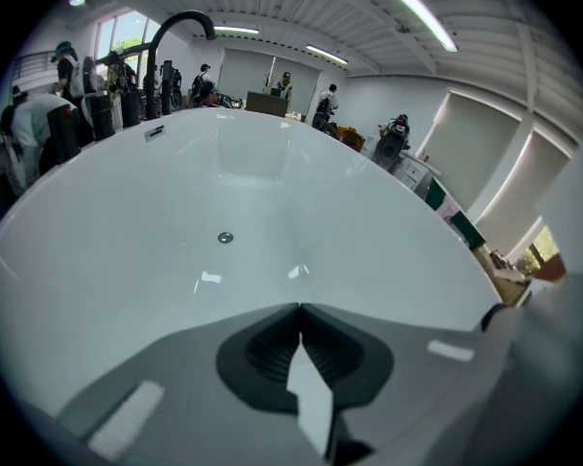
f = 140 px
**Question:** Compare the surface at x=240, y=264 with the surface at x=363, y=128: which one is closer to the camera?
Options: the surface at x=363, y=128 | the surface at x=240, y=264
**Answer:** the surface at x=240, y=264

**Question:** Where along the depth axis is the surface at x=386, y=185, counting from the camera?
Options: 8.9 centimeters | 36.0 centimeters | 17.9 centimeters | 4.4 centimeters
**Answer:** 36.0 centimeters

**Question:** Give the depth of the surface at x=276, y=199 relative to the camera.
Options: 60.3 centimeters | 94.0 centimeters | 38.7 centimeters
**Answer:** 94.0 centimeters

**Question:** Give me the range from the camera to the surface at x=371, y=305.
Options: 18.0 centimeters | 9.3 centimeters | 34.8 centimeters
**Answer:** 34.8 centimeters

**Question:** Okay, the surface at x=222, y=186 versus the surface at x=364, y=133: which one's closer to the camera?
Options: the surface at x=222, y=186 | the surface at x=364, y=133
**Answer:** the surface at x=222, y=186

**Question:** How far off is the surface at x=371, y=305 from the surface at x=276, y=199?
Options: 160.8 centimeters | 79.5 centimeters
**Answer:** 79.5 centimeters

